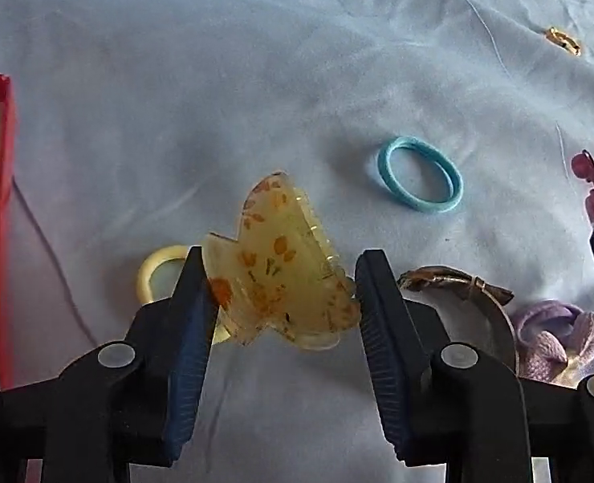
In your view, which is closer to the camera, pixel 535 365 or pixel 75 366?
pixel 75 366

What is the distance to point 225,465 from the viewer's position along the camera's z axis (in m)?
0.15

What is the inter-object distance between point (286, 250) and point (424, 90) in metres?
0.15

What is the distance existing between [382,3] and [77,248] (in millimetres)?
209

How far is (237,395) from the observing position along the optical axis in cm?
16.0

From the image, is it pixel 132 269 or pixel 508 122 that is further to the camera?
pixel 508 122

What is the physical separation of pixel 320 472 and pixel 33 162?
157 millimetres

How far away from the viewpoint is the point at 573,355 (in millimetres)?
184

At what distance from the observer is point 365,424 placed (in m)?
0.17

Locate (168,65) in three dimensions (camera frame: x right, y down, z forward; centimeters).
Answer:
(-5.7, -7.7, 20.5)

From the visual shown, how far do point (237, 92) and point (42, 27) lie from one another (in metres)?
0.10

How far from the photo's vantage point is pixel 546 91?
0.26 meters

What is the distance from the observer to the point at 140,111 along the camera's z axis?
0.20m

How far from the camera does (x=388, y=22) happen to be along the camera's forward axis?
0.25 meters

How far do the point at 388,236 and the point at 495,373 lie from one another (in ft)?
0.41

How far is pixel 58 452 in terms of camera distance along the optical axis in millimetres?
61

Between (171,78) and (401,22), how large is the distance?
13.6cm

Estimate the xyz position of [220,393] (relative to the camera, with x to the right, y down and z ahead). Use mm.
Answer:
(-25, 51, 159)

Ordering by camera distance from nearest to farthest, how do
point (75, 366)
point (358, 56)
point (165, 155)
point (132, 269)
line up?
1. point (75, 366)
2. point (132, 269)
3. point (165, 155)
4. point (358, 56)

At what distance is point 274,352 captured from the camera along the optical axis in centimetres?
17.0

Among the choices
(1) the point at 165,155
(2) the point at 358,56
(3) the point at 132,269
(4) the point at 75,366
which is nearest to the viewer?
(4) the point at 75,366

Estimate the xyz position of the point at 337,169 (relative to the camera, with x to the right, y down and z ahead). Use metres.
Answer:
(0.017, -0.030, 0.208)

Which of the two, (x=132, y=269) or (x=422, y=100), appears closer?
(x=132, y=269)
